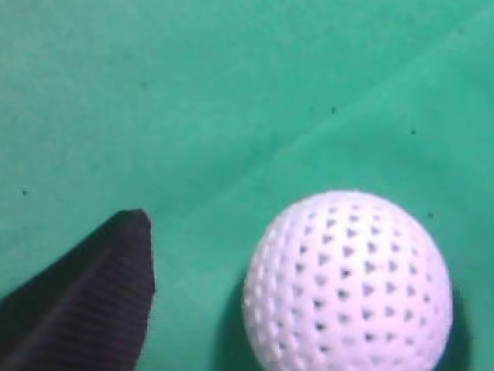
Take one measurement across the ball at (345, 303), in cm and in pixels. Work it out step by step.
Actual size ≈ 3.8 cm
Endpoints: (243, 303), (452, 303)
Size in pixels = 452 - 243 = 209 px
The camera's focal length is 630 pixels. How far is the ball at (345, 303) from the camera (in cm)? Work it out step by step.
Depth = focal length * actual size / size in pixels = 630 * 3.8 / 209 = 11.5 cm
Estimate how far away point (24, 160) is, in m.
0.138
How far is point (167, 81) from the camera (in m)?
0.141
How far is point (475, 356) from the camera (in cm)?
14.8
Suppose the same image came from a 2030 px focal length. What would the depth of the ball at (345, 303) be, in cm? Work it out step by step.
Depth = focal length * actual size / size in pixels = 2030 * 3.8 / 209 = 36.9 cm
